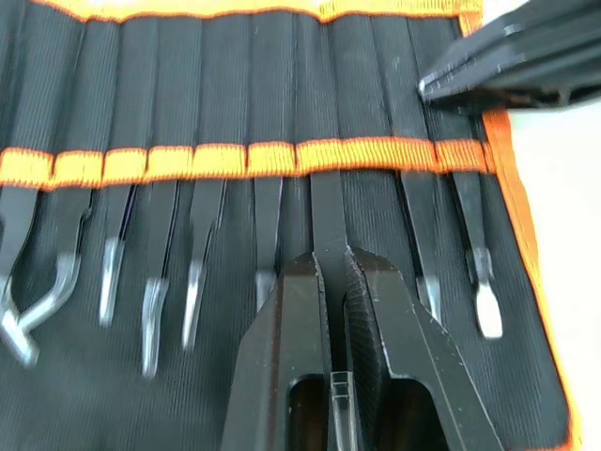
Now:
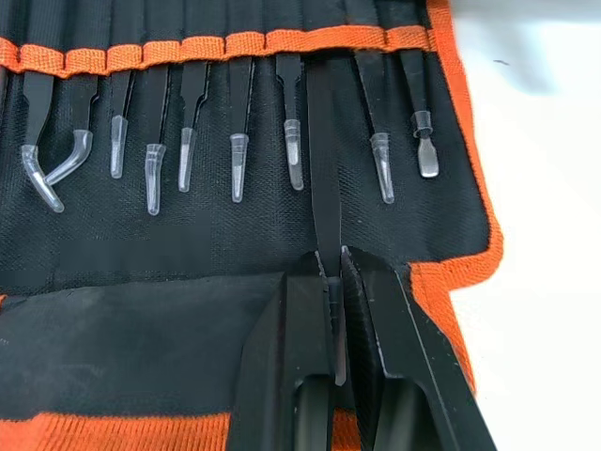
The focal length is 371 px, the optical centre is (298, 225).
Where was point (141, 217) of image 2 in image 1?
[133, 381]
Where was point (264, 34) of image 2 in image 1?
[294, 144]
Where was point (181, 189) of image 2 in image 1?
[185, 344]
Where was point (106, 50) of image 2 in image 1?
[104, 154]
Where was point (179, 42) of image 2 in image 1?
[193, 149]
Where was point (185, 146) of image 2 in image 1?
[192, 285]
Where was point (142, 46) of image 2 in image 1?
[147, 151]
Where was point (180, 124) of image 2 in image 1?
[188, 257]
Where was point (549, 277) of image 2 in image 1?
out of view
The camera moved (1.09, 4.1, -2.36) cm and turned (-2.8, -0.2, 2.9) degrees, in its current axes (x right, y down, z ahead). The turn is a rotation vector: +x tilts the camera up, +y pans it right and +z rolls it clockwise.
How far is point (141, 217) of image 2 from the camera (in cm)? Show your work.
Match in image 1: (133, 381)
Lens distortion: small
Corrected for the turn = (133, 381) rotated by (2.8, 0.2, -2.9) degrees = (145, 368)
Disparity in y = 368 - 217 = 151 px
Pixels from centre = 368 - 225 = 143 px
Depth = (focal length * move down - pixels from centre * move ahead) / disparity = (371 * 4.1 - 143 * (-2.36)) / 151 = (1521.1 - (-337.48)) / 151 = 1858.58 / 151 = 12.3 cm
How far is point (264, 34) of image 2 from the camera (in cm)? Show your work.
Match in image 1: (294, 144)
Lens distortion: small
Corrected for the turn = (294, 144) rotated by (2.8, 0.2, -2.9) degrees = (291, 125)
Disparity in y = 125 - 34 = 91 px
Pixels from centre = 125 - 225 = -100 px
Depth = (focal length * move down - pixels from centre * move ahead) / disparity = (371 * 4.1 - (-100) * (-2.36)) / 91 = (1521.1 - 236) / 91 = 1285.1 / 91 = 14.1 cm
